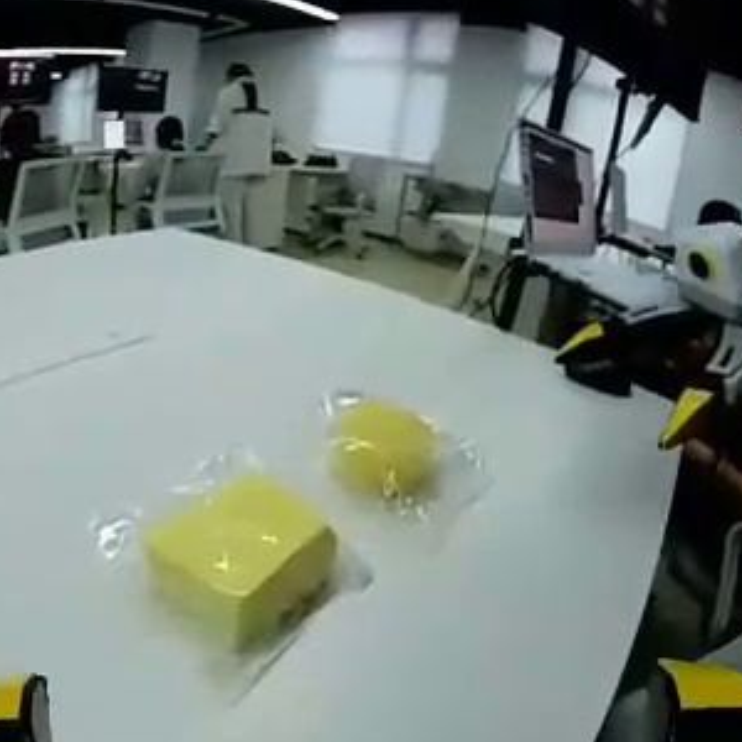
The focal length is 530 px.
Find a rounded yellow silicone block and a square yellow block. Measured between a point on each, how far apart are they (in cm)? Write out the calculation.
Rounded yellow silicone block: pixel (382, 446), depth: about 37.6 cm
Square yellow block: pixel (238, 557), depth: about 25.9 cm
Difference across the image: about 9.7 cm
Depth difference = 37.6 - 25.9 = 11.7 cm
Distance = sqrt(difference across the image^2 + depth difference^2) = sqrt(9.7^2 + 11.7^2) = 15.2 cm
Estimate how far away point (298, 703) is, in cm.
23.4
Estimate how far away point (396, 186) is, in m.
4.562
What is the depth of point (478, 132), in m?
4.144
